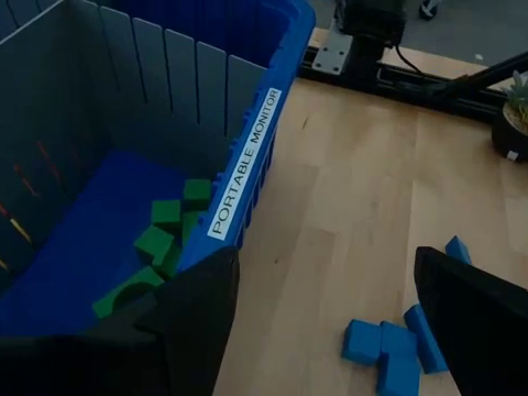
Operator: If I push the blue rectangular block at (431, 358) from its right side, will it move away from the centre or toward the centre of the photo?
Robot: toward the centre
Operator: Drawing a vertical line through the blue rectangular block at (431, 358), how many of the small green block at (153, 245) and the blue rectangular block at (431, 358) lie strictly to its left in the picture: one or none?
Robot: one
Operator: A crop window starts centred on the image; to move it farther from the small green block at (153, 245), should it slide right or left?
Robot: right
